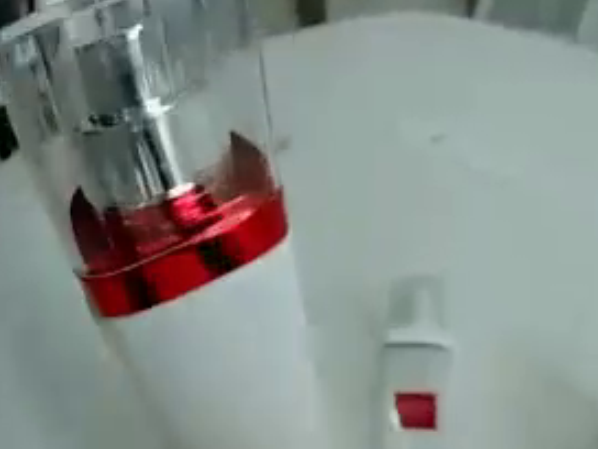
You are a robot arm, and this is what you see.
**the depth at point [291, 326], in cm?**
About 8.9 cm

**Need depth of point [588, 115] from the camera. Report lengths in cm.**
About 41.7 cm

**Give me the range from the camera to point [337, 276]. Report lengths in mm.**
About 245 mm

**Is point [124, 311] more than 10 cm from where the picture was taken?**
No

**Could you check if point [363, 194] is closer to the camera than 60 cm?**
Yes

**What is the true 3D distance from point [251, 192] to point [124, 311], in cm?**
About 2.8 cm

